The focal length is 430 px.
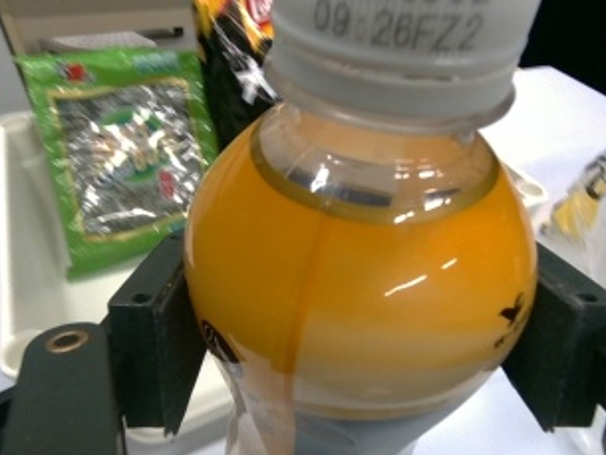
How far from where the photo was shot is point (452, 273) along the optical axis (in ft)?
0.20

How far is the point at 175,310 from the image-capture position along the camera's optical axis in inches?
3.01

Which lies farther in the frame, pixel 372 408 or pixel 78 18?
pixel 78 18

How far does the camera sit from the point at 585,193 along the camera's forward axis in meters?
0.31

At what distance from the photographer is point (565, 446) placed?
234 millimetres

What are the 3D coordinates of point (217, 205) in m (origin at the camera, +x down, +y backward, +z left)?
(-0.004, -0.070, 0.014)

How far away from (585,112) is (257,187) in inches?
23.52

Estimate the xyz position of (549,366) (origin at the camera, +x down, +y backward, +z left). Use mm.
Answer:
(25, -76, -44)

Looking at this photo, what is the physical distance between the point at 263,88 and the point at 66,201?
140 mm

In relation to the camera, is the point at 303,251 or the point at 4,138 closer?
the point at 303,251

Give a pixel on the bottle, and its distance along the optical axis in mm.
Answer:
(354, 251), 60 mm

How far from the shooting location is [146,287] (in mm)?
74

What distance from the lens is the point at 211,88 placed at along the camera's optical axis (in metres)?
0.27

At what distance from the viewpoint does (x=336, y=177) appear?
6.1 centimetres

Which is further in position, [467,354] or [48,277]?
[48,277]

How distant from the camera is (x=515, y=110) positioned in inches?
20.23

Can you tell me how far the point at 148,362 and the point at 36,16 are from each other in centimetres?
144.5

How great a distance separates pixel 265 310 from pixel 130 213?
0.24 m
